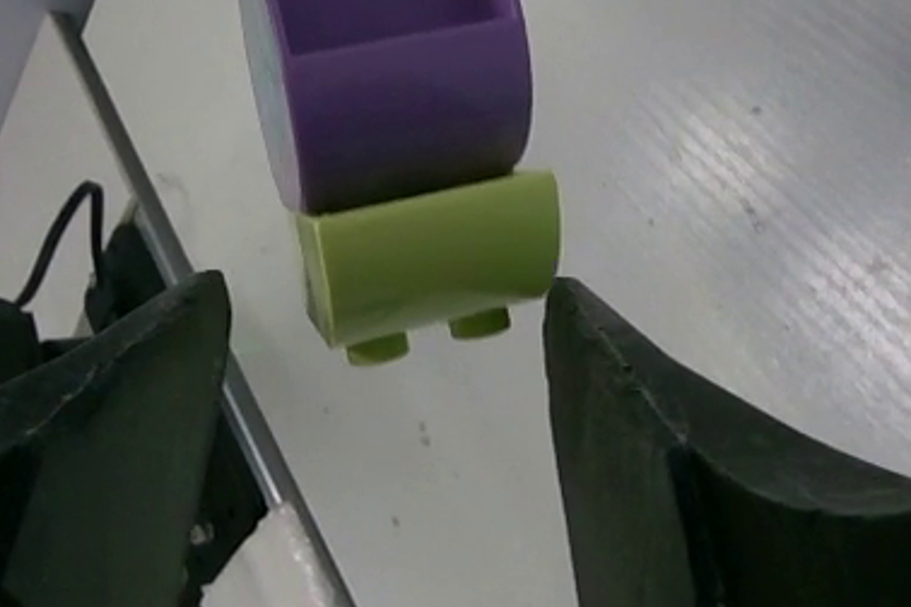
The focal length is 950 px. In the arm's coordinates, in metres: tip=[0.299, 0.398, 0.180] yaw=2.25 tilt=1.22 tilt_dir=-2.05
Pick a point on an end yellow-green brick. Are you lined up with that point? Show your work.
End yellow-green brick: pixel (435, 258)
Going straight down, the gripper lands at: (834, 309)
Offset right in the picture ≈ 0.026 m (as if seen from straight overhead; perspective puts the point's pixel left of the landing spot)
Offset up in the picture ≈ 0.003 m
Picture right, in the arm's axes = (cos(yaw), sin(yaw)) = (cos(2.25), sin(2.25)) = (-0.628, 0.778)
Picture up, in the arm's axes = (-sin(yaw), cos(yaw)) = (-0.778, -0.628)
Move = offset right · picture right + offset up · picture up = 0.026 · (-0.628, 0.778) + 0.003 · (-0.778, -0.628) = (-0.019, 0.018) m
New position = tip + move = (0.299, 0.398) + (-0.019, 0.018) = (0.280, 0.416) m
Distance to move = √((-0.019)² + 0.018²) = 0.026 m
Lined up (within 0.02 m)? 0.026 ≥ 0.02, so no
